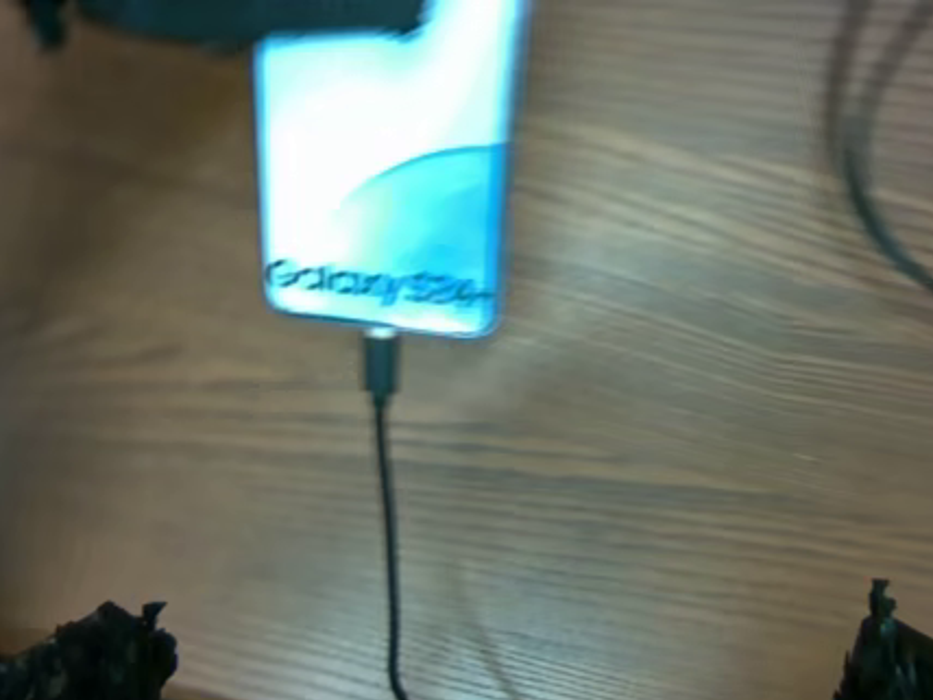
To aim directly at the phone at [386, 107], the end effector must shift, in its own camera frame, up.
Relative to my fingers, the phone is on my left.
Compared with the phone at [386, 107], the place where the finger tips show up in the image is lower.
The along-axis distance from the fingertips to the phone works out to 13.9 cm.
